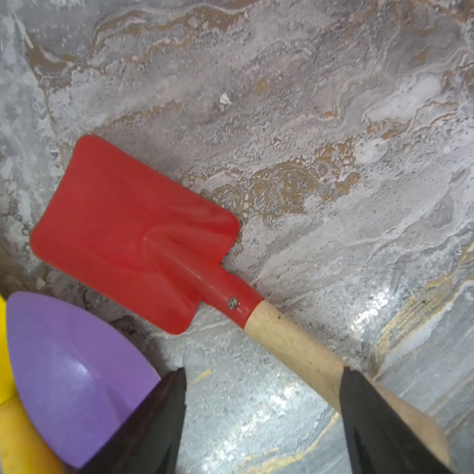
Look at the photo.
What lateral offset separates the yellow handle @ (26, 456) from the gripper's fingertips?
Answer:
12.6cm to the left
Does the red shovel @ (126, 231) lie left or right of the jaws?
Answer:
Left
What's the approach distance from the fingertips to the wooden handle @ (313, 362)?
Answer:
1.8cm
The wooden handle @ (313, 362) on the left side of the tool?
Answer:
Nope
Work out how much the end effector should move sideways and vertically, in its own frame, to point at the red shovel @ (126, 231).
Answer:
7.5cm to the left / 2.6cm up
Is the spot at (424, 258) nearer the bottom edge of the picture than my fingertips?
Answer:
Nope
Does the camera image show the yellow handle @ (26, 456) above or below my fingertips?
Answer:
Below
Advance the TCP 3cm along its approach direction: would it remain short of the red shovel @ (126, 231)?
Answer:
Yep
